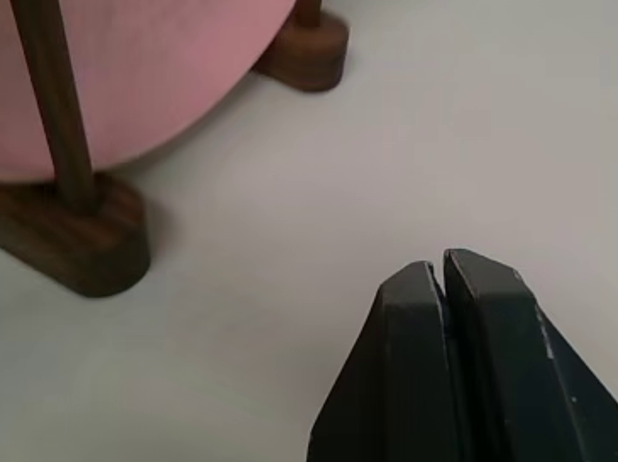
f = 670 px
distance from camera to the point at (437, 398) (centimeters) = 6.3
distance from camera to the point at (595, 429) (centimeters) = 6.1
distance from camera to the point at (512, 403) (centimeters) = 6.1
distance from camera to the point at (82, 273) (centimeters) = 15.9
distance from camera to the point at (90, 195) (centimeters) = 15.7
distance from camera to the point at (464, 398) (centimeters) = 6.9
